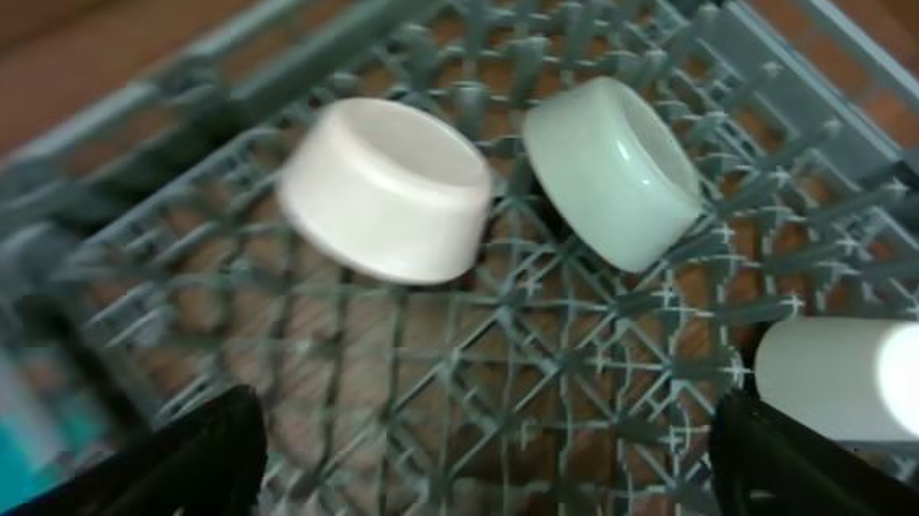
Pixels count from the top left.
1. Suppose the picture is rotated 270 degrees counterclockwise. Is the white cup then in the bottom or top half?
bottom
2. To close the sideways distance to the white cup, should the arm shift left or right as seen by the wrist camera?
right
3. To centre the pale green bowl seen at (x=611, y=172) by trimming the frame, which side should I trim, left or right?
left
